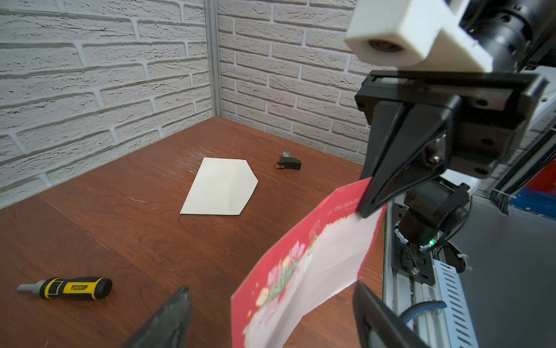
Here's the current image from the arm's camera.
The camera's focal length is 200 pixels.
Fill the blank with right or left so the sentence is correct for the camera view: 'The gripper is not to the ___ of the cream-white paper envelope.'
left

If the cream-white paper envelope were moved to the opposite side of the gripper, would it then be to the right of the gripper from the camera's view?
yes

